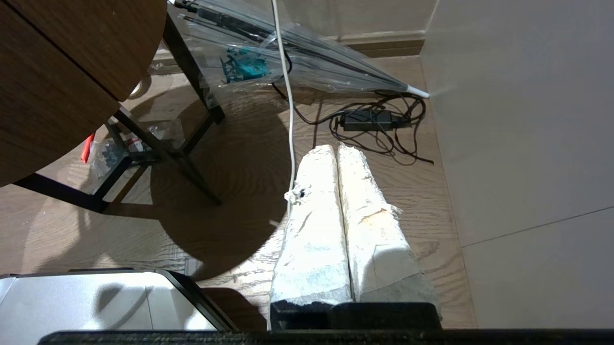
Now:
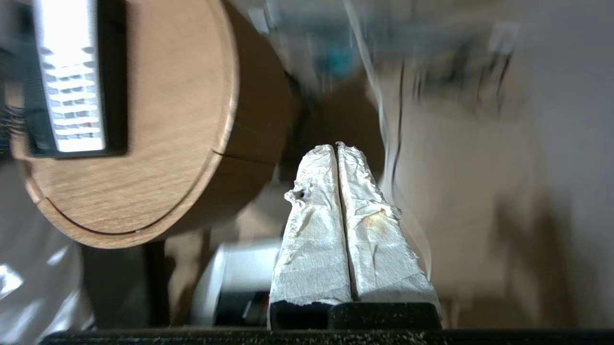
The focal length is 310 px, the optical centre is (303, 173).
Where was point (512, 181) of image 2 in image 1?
[425, 222]
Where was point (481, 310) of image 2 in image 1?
out of view
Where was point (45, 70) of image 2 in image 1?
out of view
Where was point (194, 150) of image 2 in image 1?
out of view
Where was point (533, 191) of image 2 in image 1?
[446, 235]
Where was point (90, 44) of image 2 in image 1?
out of view
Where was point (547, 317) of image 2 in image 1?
out of view
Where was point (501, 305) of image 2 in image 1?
out of view
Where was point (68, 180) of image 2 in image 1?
out of view
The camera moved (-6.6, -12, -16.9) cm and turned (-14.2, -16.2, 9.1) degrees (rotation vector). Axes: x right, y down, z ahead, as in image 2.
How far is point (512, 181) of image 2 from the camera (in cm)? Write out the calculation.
In image 1: (425, 222)
Lens distortion: small
With the camera's turn undone = (425, 222) rotated by (14.2, 16.2, -9.1) degrees = (543, 115)
Shift in y = 115 - 181 = -66 px
Pixels from centre = 115 - 173 = -58 px
Depth = (focal length * move down - pixels from centre * move ahead) / shift = (310 * (-12) - (-58) * (-16.9)) / (-66) = (-3720 - 980.2) / (-66) = -4700.2 / (-66) = 71.2 cm
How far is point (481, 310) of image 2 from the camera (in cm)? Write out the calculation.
In image 1: out of view, so can't triangulate
Estimated depth ~ 72.1 cm
